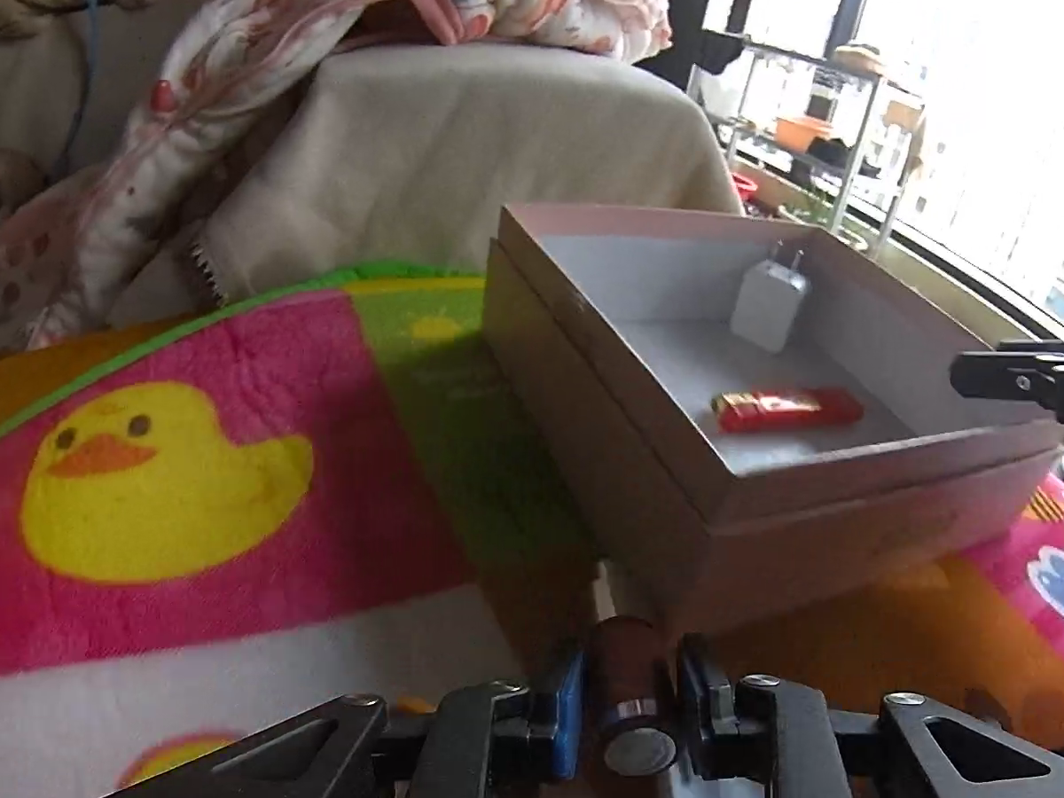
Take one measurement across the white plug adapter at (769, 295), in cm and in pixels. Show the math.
True size ≈ 3.3 cm
Edges: (741, 283), (799, 308)
Size in pixels = sqrt((799 - 741)^2 + (308 - 283)^2) = 63 px
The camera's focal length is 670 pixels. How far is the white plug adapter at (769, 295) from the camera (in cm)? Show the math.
Distance from the camera = focal length * true size / size in pixels = 670 * 3.3 / 63 = 35.1 cm
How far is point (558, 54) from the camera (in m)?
0.356
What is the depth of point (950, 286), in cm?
189.8
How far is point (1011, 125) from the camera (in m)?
1.786
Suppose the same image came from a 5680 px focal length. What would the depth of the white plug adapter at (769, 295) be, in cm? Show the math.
Distance from the camera = focal length * true size / size in pixels = 5680 * 3.3 / 63 = 297.5 cm
